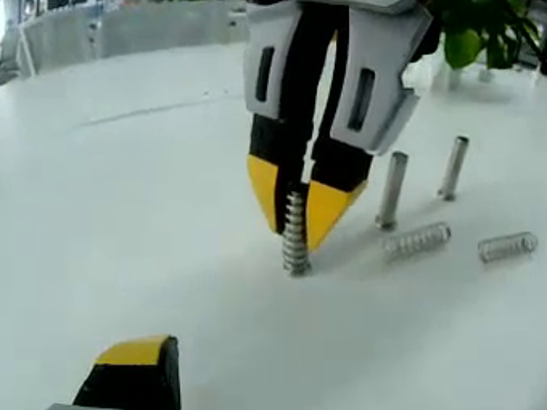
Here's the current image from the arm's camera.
### The spring at (x=296, y=235) — depth?
~18.9 cm.

### Pick the farther one: the spot at pixel (x=134, y=180) or the spot at pixel (x=409, y=241).
The spot at pixel (x=134, y=180).

### I'd like the distance from the camera to the spot at pixel (x=272, y=272).
~20.8 cm.

### Order the spot at pixel (x=531, y=287) and the spot at pixel (x=293, y=401) by distance to the camera: which is closest?
The spot at pixel (x=293, y=401).

### Is it the spot at pixel (x=378, y=385) or the spot at pixel (x=489, y=18) that's farther from the camera?
The spot at pixel (x=489, y=18).

